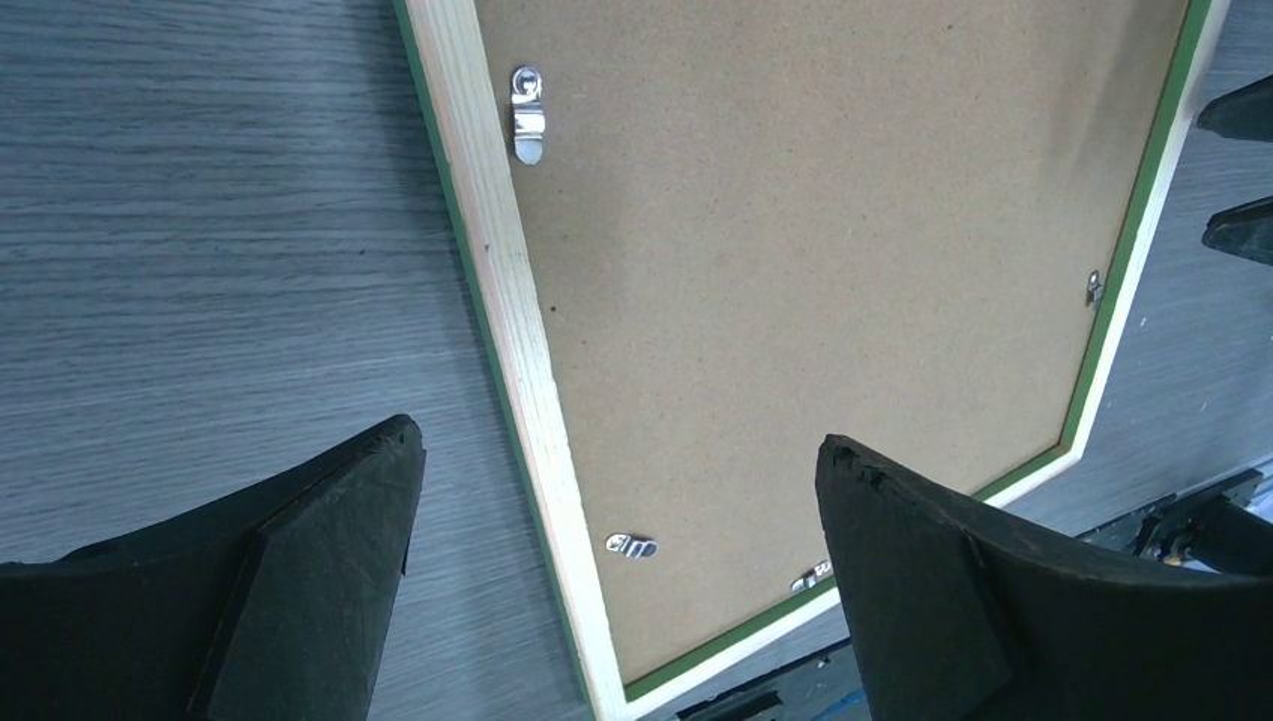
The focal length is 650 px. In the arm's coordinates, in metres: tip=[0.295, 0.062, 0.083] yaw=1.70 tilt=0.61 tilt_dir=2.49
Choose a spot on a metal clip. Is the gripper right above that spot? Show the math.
Metal clip: pixel (527, 83)
Going straight down, the gripper lands at: (539, 347)
Error right in the image ≈ 0.004 m
Error up in the image ≈ 0.073 m
Image right, in the arm's axes = (cos(yaw), sin(yaw)) = (cos(1.70), sin(1.70)) = (-0.129, 0.992)
Image up, in the arm's axes = (-sin(yaw), cos(yaw)) = (-0.992, -0.129)
Move = error right * image right + error up * image up = 0.004 * (-0.129, 0.992) + 0.073 * (-0.992, -0.129) = (-0.073, -0.005) m
New position = tip + move = (0.295, 0.062) + (-0.073, -0.005) = (0.222, 0.057) m
Distance to move = sqrt((-0.073)^2 + (-0.005)^2) = 0.073 m
Lined up (within 0.02 m)? 0.073 >= 0.02, so no
